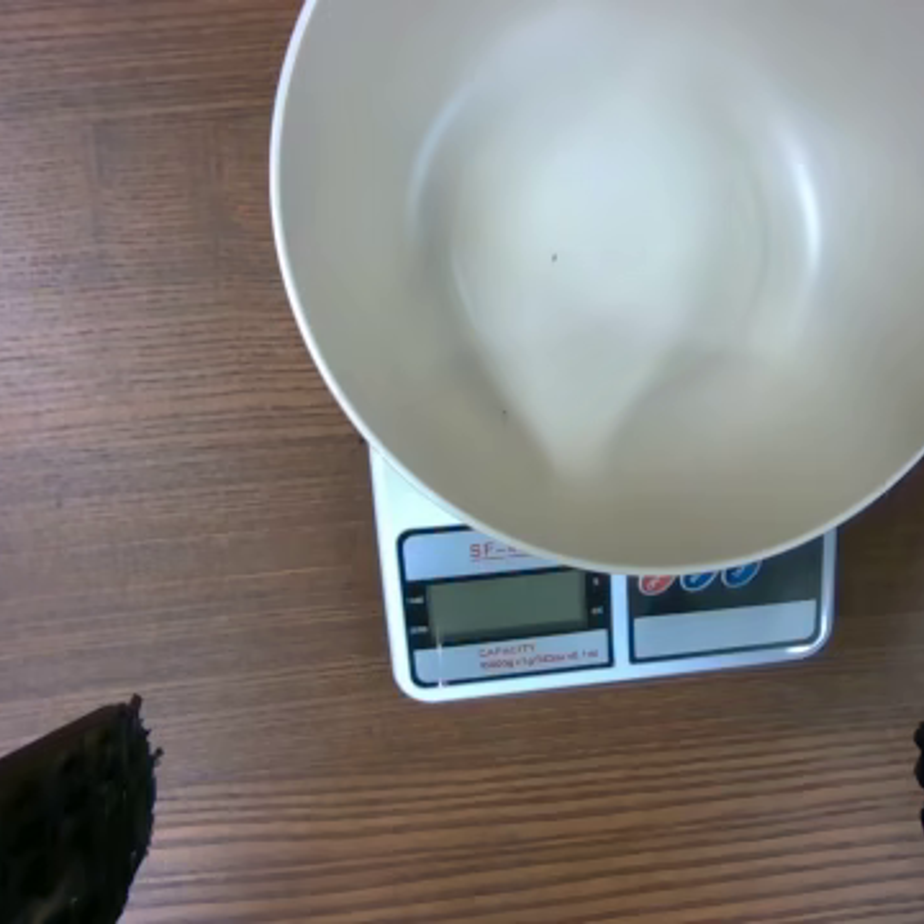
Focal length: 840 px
Prompt: What's the distance between the gripper's fingertips and the scale at (509, 624) (mm)? Tell me briefly.
Response: About 181mm from the scale at (509, 624).

